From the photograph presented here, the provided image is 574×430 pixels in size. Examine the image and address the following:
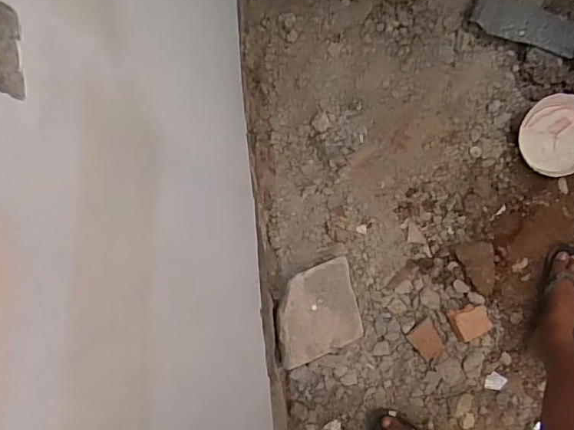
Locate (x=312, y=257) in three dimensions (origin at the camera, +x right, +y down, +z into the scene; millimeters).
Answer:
(67, 107, 1210)

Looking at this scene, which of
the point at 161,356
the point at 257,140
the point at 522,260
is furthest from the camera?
the point at 257,140

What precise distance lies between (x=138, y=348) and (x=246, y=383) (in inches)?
14.26

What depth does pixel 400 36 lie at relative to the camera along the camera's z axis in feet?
4.028

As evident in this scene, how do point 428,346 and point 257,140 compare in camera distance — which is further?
point 257,140

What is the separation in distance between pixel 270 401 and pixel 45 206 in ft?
2.314

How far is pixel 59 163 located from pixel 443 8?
3.426 feet

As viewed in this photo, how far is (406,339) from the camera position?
1121mm

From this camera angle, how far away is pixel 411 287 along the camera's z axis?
3.819 feet

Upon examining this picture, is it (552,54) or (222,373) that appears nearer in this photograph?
(222,373)

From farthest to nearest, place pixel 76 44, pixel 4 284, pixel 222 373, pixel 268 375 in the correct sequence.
pixel 268 375 > pixel 222 373 > pixel 76 44 > pixel 4 284

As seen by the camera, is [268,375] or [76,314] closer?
[76,314]

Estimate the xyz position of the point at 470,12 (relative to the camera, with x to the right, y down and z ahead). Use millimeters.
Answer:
(437, -471, 1194)

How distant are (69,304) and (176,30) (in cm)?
45.7

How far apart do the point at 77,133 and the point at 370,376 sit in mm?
888

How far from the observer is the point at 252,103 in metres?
1.212

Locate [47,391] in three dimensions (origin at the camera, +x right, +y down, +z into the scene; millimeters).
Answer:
(-174, 131, 371)

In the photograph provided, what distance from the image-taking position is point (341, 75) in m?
1.247

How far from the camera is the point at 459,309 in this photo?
1.124 metres

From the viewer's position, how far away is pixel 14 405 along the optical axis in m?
0.338

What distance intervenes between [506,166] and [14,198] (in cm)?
105.7

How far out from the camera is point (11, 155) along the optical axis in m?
0.376

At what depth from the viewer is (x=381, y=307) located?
1.166 metres
